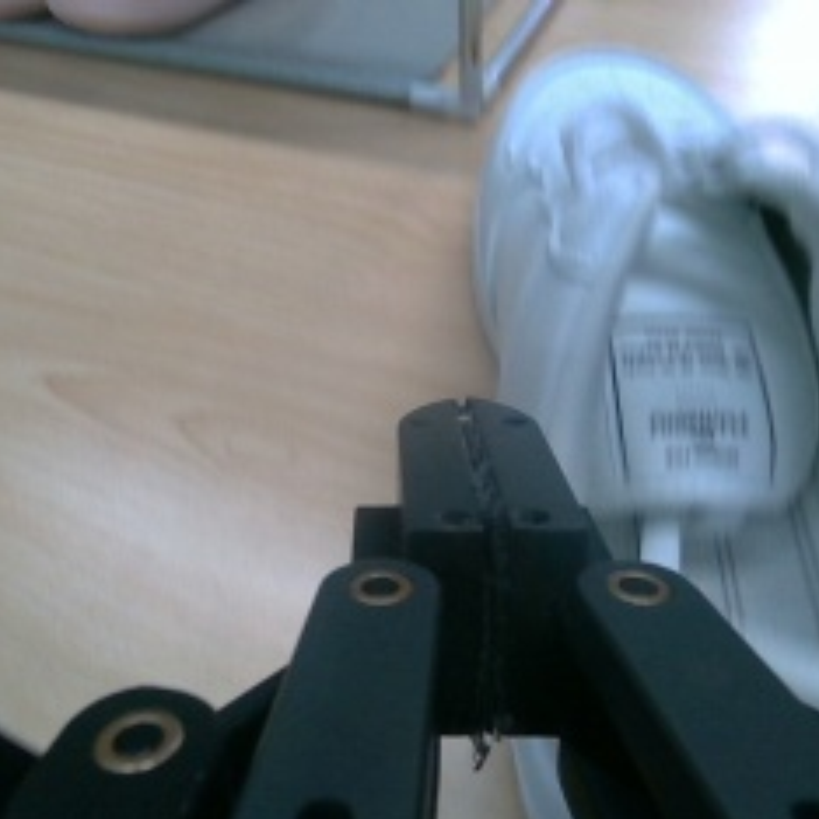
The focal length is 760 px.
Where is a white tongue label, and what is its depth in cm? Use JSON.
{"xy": [691, 379], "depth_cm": 17.8}
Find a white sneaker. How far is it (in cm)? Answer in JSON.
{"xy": [705, 306], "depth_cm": 18.6}
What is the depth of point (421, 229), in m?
0.31
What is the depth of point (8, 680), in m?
0.21
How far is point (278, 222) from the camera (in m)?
0.32
